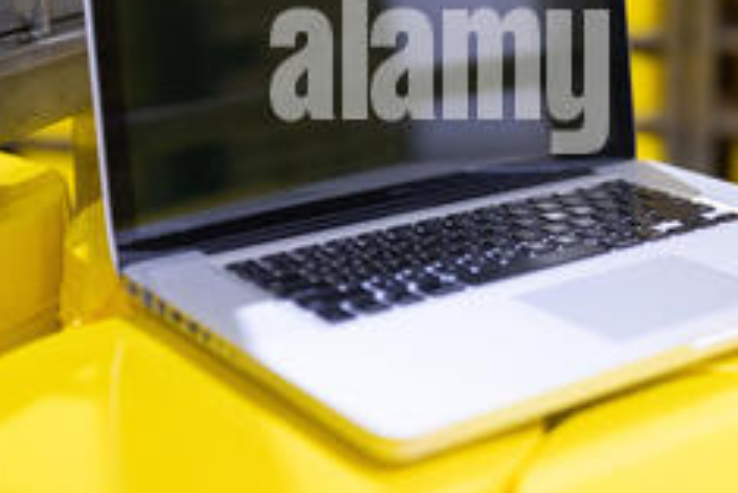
From the camera, how far is pixel <482, 431>? Reply in plain English. Answer: 0.849 m.
Which one is farther, camera-wise: pixel <582, 409> or the laptop at pixel <409, 117>? Reply in plain English. Answer: The laptop at pixel <409, 117> is more distant.
Give the 3D distance separating the laptop keyboard at pixel <475, 249> and the laptop at pixel <409, 117>. Reply in plain English. Answer: Roughly 0.120 m.
Range to the laptop keyboard at pixel <475, 249>? Reply in plain English. Answer: Estimated at 1.000 m.
Could you tell me how far apart pixel <466, 14> and pixel <482, 431> really are? Reply in plain English. Answer: Best guess: 0.333 m.
distance from camera to pixel <466, 14>? Reply in plain English. Answer: It's 1.116 m away.
